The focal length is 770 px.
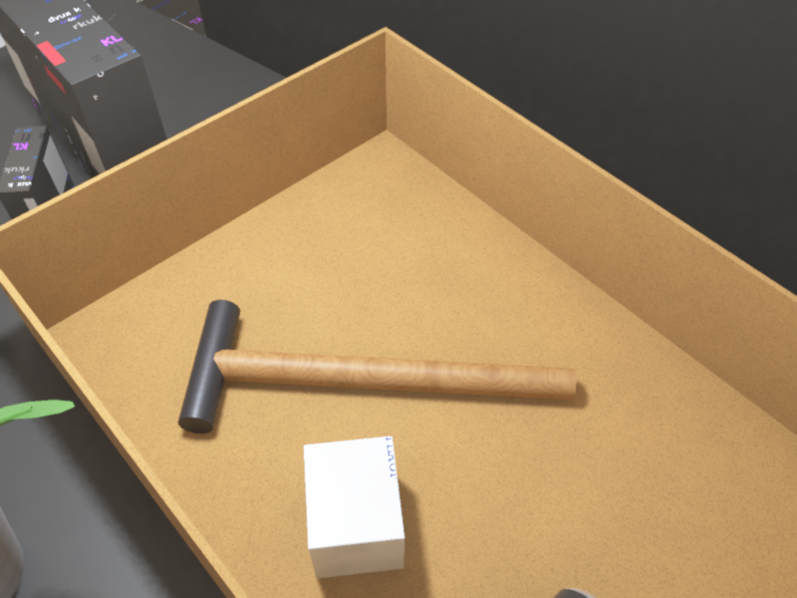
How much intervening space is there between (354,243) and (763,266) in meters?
0.44

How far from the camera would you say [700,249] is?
0.56 m

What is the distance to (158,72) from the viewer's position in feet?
2.86

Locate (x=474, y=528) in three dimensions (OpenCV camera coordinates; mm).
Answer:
(54, 163, 547)

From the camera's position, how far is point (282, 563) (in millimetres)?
532

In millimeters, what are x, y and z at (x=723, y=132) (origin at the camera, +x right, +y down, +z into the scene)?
(312, -160, 736)

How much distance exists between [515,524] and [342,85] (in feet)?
1.38

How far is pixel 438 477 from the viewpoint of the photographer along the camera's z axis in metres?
0.57

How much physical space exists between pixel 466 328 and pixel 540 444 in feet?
0.39

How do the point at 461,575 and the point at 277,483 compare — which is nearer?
the point at 461,575

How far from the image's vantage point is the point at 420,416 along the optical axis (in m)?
0.60

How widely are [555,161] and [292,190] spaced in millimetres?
262

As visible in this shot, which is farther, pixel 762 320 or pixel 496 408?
pixel 496 408

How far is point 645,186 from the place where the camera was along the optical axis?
83.9 centimetres

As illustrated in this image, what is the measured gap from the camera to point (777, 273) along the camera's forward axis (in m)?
0.80

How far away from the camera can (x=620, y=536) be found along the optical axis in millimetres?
543
